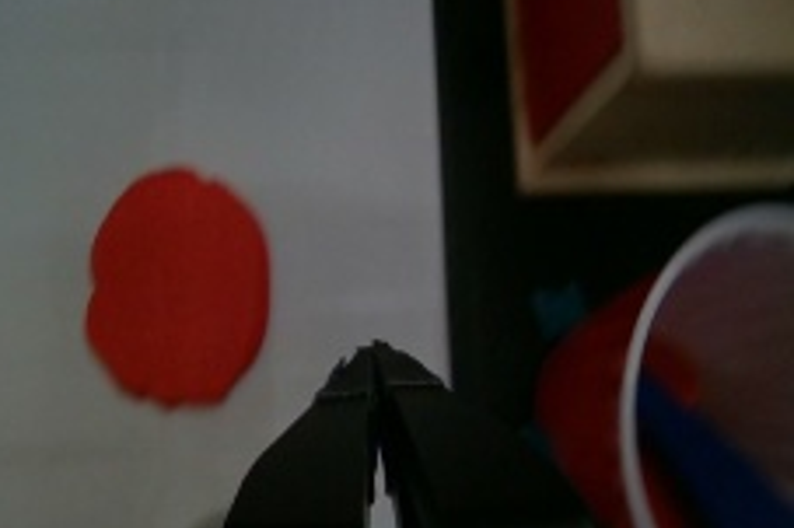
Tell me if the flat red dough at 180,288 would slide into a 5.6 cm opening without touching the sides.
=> no
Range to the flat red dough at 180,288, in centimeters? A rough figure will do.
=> 25 cm
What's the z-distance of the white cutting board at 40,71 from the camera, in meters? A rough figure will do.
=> 0.26 m
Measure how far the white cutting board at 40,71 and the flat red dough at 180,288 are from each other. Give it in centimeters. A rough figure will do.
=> 11 cm
